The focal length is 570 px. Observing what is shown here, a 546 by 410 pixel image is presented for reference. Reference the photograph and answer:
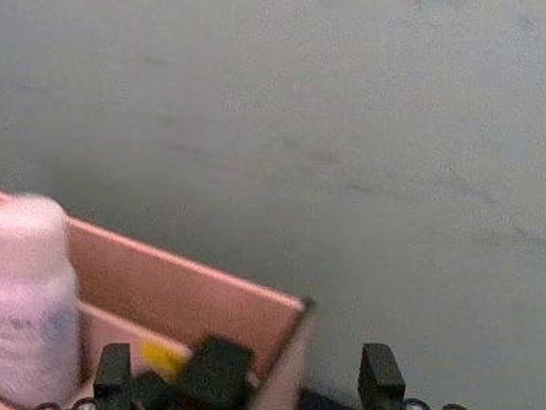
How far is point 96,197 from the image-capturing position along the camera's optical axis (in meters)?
0.460

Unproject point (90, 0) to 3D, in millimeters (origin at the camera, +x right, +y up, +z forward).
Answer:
(-129, 145, 389)

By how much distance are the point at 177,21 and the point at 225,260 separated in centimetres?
18.0

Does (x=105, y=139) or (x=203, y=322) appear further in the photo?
(x=105, y=139)

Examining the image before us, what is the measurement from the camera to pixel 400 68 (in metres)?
0.337

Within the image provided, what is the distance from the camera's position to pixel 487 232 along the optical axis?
0.360 m

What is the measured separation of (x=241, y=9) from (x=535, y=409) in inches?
12.73

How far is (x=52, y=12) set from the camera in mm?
403

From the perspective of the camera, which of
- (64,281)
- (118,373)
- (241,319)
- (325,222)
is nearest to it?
(118,373)

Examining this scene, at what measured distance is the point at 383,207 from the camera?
14.82 inches

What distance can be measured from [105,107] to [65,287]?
201mm

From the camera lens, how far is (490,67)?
1.055 ft

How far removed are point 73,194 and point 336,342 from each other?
24.4 centimetres

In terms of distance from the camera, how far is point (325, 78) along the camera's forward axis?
0.355 metres

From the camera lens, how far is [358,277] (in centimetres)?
40.4

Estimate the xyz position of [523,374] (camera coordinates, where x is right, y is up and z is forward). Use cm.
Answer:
(16.1, -10.9, 38.9)

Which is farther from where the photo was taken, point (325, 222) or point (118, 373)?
point (325, 222)

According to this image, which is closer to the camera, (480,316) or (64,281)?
(64,281)

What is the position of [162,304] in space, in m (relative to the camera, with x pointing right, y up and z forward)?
(-0.067, -0.060, 0.343)

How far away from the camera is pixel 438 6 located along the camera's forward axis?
1.041ft

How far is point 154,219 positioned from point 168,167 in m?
0.050

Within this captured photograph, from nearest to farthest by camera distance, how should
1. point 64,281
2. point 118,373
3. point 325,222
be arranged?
point 118,373 < point 64,281 < point 325,222

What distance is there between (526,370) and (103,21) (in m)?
0.369
